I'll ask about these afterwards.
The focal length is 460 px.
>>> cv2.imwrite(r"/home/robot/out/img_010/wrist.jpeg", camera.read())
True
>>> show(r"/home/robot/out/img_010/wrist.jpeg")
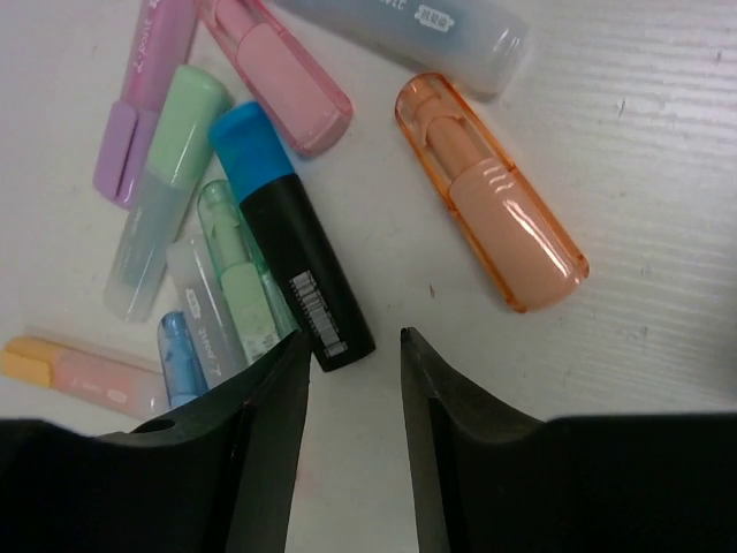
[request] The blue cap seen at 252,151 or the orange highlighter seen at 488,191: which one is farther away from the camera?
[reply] The more distant is the blue cap.
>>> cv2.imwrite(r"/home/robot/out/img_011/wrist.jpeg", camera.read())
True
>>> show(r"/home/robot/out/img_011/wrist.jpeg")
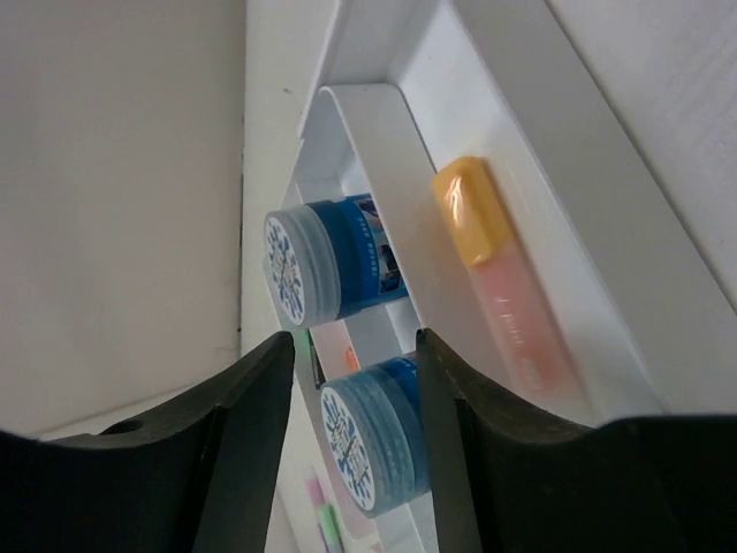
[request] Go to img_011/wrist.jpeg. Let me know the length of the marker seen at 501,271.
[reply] That's around 10.3 centimetres.
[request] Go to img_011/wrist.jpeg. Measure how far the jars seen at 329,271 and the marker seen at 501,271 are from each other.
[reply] It comes to 7.8 centimetres.
